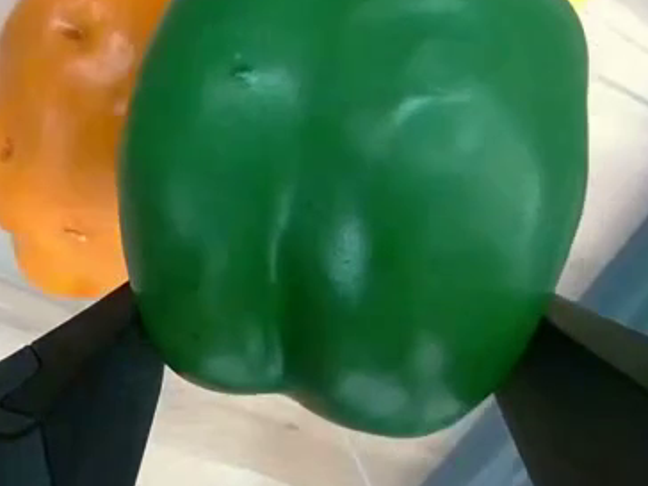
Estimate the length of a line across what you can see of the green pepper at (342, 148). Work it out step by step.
Physical size ≈ 6.1 cm
Edges: (136, 91), (578, 214)
Size in the image = √((578 - 136)² + (214 - 91)²) = 459 px
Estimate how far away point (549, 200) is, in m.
0.073
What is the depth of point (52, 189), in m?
0.144
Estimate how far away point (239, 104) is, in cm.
7.1
